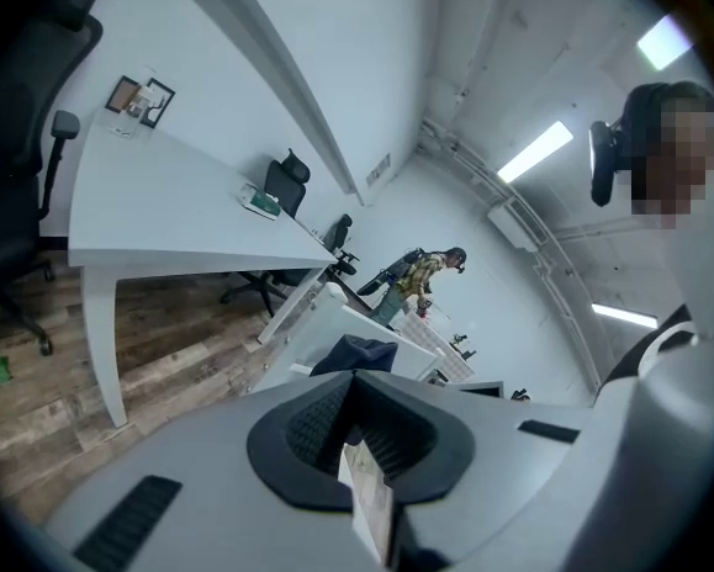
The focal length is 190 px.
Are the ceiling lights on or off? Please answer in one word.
On.
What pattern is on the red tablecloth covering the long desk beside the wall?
No tablecloth; the desk is bare white.
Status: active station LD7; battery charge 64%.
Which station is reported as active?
The active station is LD7.
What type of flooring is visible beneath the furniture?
Wood-look plank flooring.
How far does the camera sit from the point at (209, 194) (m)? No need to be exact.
0.4
